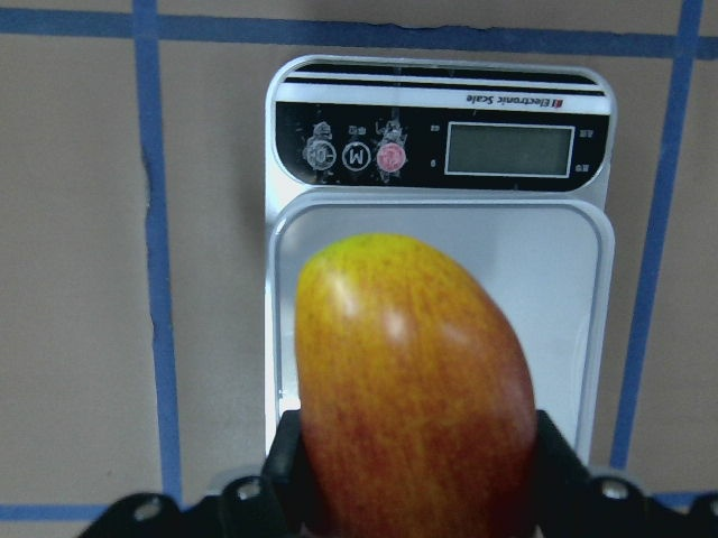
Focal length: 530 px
depth to point (417, 48) (centimetres) = 23
point (636, 485) vs point (276, 108) farther = point (276, 108)
estimated depth of point (657, 21) (centimetres) = 24
point (213, 55) depth from viewpoint (centimetres) = 23
point (467, 72) distance to camera (centimetres) = 22
